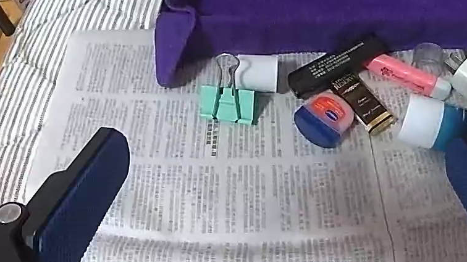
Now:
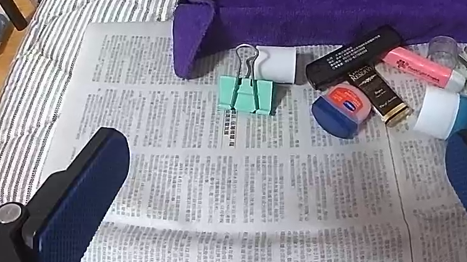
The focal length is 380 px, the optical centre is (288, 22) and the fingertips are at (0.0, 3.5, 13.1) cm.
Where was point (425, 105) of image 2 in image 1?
[409, 113]
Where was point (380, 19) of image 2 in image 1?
[364, 25]
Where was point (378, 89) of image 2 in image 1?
[362, 97]
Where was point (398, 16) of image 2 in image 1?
[382, 22]
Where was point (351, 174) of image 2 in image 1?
[333, 183]
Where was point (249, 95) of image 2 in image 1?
[230, 104]
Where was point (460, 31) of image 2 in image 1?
[446, 37]
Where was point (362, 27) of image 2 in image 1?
[345, 34]
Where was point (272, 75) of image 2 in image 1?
[253, 84]
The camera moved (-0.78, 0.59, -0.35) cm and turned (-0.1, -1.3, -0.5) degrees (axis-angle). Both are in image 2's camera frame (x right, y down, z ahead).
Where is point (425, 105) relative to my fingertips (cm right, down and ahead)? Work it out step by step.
In image 1: (409, 113)
Lens distortion: too large to triangulate
Depth by eye: about 24.6 cm
Right of the camera: about 9.5 cm
Down from the camera: about 5.7 cm
From the fingertips = (right, down, depth) - fingertips = (9.5, 5.7, 24.6) - (0.0, 3.5, 13.1) = (9.5, 2.2, 11.5) cm
Would closing now pinch that exact spot? no
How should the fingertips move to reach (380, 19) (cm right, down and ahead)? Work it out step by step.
In image 1: (364, 25)
Lens distortion: small
Corrected for the turn = (364, 25) rotated by (0.1, 1.3, 0.5) degrees = (373, 25)
Parallax in x = 373 - 380 = -7 px, too small to triangulate
Depth by eye: about 30.2 cm
Right of the camera: about 7.5 cm
Down from the camera: about -0.3 cm
From the fingertips = (right, down, depth) - fingertips = (7.5, -0.3, 30.2) - (0.0, 3.5, 13.1) = (7.5, -3.8, 17.1) cm
Would closing now pinch that exact spot? no
